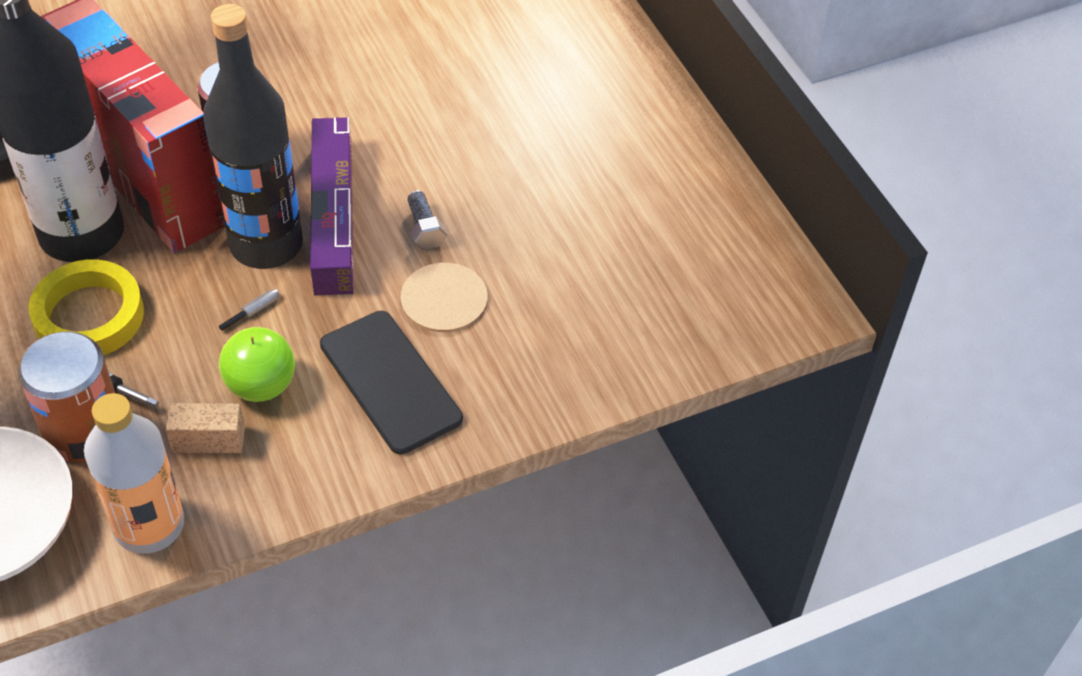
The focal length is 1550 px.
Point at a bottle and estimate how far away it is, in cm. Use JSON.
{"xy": [250, 151], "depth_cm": 144.5}
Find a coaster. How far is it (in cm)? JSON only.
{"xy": [444, 297], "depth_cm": 155.7}
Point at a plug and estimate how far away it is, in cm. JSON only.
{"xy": [252, 308], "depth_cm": 153.2}
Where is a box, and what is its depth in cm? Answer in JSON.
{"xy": [331, 207], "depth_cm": 157.4}
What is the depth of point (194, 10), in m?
1.816
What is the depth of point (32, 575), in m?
1.357
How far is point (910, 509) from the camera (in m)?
2.198
